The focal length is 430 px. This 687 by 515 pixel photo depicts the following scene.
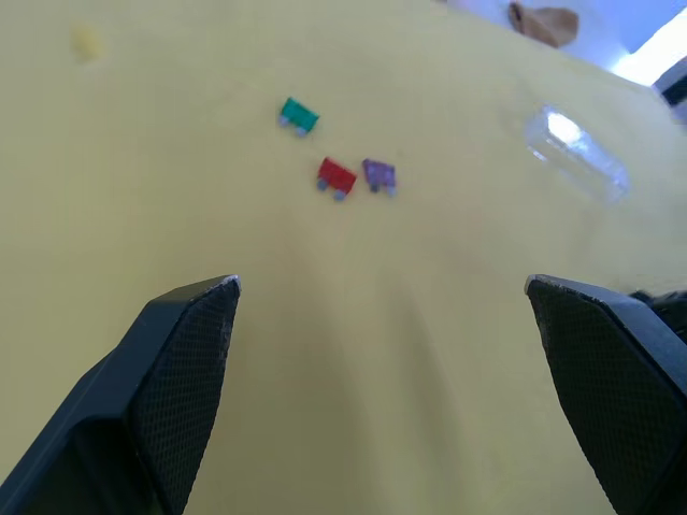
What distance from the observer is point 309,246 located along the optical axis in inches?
7.38

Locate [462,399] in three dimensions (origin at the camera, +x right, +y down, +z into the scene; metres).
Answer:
(0.050, 0.059, 0.176)

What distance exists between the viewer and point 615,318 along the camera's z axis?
0.07 m

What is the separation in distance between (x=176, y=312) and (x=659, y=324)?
80 mm

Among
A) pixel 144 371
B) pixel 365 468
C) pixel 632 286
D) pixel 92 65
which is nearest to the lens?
pixel 144 371

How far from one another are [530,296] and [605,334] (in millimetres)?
30

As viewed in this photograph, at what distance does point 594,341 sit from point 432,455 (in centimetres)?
10.4

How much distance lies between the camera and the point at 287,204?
0.640ft

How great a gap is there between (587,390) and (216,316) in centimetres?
7.1

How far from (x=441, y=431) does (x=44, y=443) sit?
14.3 centimetres

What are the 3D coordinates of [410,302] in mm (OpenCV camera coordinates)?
(30, 21, 195)

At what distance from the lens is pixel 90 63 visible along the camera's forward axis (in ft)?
0.62

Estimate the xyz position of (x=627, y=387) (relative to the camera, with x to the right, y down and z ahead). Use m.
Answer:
(0.044, 0.020, 0.065)

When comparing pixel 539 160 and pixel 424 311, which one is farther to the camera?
pixel 539 160

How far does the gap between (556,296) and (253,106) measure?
18.2 centimetres

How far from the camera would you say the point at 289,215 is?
0.19m

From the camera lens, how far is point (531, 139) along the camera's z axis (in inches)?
13.82

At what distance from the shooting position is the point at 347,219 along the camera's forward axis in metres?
0.21

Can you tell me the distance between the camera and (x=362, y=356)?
6.63 inches

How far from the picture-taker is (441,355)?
0.608 ft

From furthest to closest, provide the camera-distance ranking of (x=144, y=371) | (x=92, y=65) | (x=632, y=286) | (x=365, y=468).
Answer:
1. (x=632, y=286)
2. (x=92, y=65)
3. (x=365, y=468)
4. (x=144, y=371)

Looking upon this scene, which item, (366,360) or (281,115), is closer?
(366,360)
